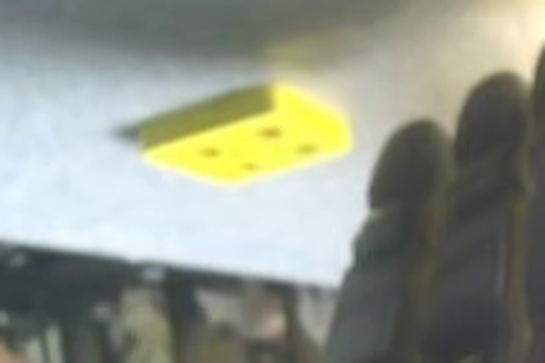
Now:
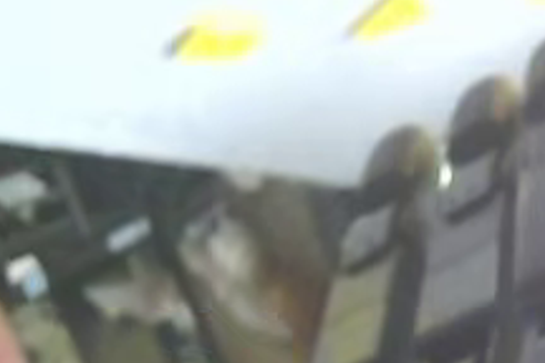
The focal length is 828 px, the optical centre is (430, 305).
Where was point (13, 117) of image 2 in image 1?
[234, 256]
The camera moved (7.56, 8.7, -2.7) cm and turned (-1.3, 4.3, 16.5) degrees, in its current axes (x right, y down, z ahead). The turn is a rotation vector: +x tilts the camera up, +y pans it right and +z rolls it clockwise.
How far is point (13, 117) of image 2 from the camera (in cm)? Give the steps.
Same point in image 1: (234, 256)
Lens distortion: small
Corrected for the turn = (234, 256) rotated by (1.3, -4.3, -16.5) degrees = (159, 304)
Parallax in y = 304 − 117 = 187 px
Pixels from centre = 304 − 305 = -1 px
Depth = (focal length × move down − pixels from centre × move ahead) / parallax = (828 × 8.7 − (-1) × (-2.7)) / 187 = (7203.6 − 2.7) / 187 = 7200.9 / 187 = 38.5 cm
